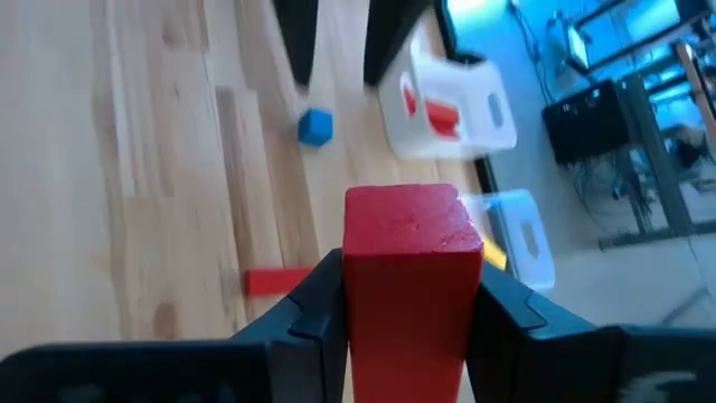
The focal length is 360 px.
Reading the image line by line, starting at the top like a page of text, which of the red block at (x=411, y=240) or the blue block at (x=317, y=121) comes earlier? the blue block
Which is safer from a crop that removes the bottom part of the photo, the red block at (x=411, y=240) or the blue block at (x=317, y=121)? the blue block
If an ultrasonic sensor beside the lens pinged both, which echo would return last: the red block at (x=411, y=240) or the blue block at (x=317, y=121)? the blue block
